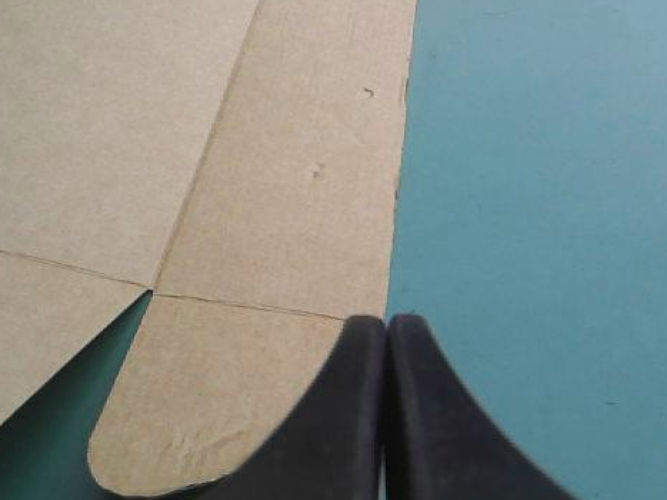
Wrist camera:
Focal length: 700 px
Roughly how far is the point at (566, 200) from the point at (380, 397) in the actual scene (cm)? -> 28.3cm
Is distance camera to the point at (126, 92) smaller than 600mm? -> yes
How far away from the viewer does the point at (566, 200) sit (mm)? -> 354mm
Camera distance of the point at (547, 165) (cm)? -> 36.9cm
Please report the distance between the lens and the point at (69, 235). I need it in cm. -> 31.6cm
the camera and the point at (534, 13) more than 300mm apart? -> yes
